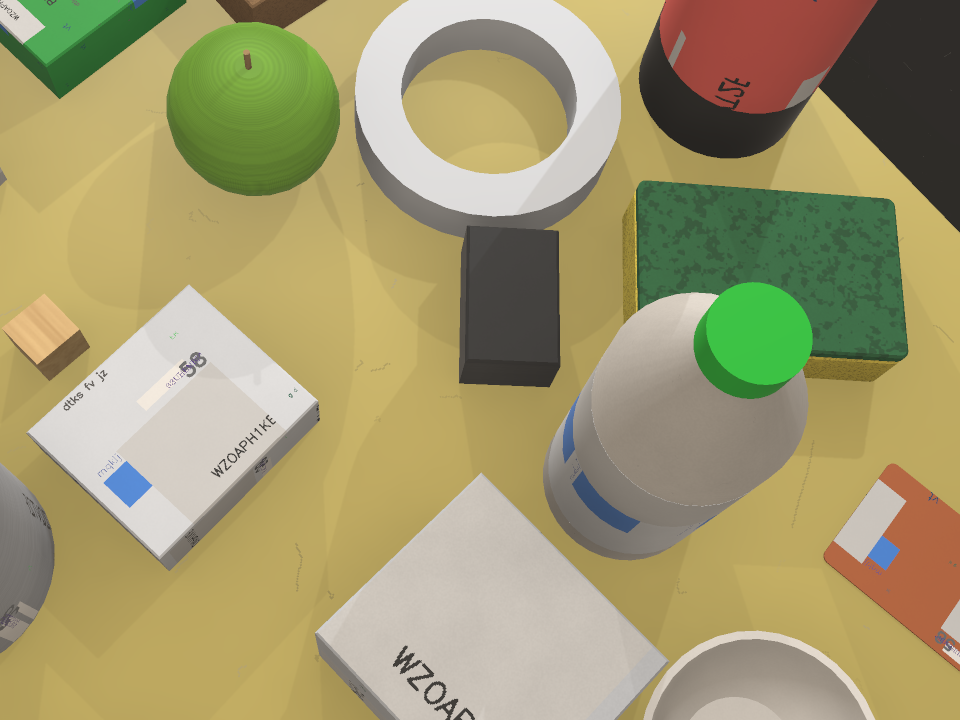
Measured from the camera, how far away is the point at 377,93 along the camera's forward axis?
1.689 ft

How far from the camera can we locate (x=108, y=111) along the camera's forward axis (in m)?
0.525

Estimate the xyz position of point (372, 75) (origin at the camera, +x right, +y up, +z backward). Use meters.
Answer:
(-0.046, 0.121, -0.517)

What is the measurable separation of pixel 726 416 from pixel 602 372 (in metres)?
0.046

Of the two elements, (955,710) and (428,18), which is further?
(428,18)

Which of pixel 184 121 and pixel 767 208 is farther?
pixel 767 208

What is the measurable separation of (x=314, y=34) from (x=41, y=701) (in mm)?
304

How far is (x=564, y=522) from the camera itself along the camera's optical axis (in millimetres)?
479

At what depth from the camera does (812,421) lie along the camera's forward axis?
0.513m

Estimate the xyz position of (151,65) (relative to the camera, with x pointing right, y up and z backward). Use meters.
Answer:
(-0.145, 0.130, -0.535)

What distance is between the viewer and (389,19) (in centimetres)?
52.7

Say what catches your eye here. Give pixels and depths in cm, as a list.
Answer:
- block [46,337]: 46.9 cm
- box [486,627]: 39.4 cm

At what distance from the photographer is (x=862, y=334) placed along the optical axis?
1.611ft

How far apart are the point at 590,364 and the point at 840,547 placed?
0.414 ft

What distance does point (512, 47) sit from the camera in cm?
55.0

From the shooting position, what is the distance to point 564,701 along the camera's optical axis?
0.389 m

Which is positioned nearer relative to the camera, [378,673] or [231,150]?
[378,673]

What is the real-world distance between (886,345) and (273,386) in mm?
245
